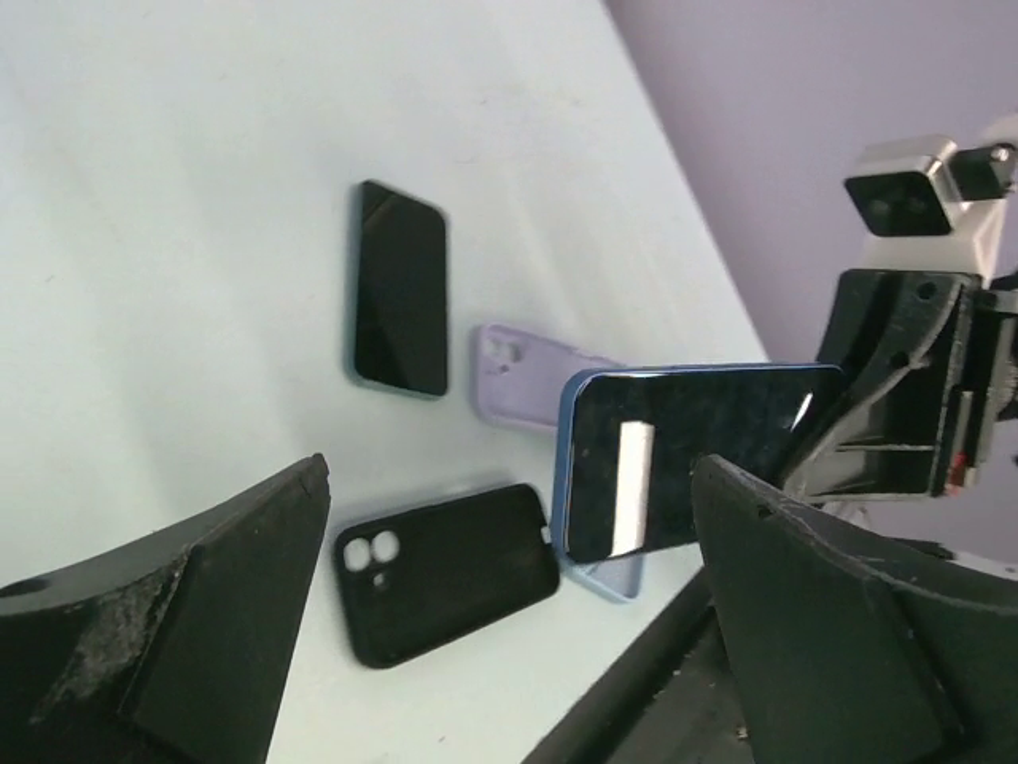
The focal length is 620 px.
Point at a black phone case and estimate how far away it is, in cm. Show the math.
Position in the image: (474, 561)
Opposite edges: (427, 507), (463, 636)
Span in pixels = sqrt((463 - 427)**2 + (636 - 507)**2) = 134 px
Physical span ~ 7.6 cm
Depth = focal length * physical span / span in pixels = 620 * 7.6 / 134 = 35.2 cm
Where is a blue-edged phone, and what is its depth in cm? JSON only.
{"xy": [638, 428], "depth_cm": 22.6}
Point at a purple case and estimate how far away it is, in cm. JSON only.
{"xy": [525, 370], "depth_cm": 46.0}
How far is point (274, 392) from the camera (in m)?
0.333
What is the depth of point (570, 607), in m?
0.424
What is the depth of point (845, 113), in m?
0.702
